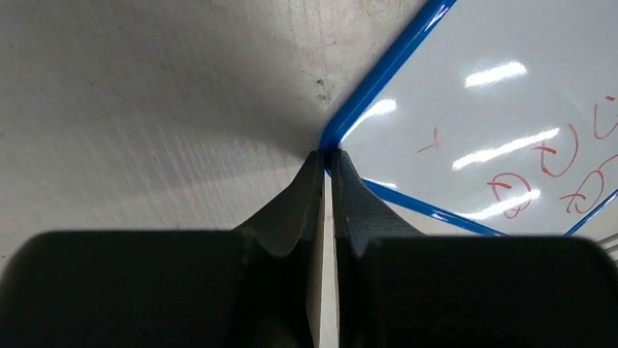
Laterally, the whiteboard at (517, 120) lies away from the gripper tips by 86 millimeters right.
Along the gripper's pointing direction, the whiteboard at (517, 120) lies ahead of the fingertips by 28 millimeters.
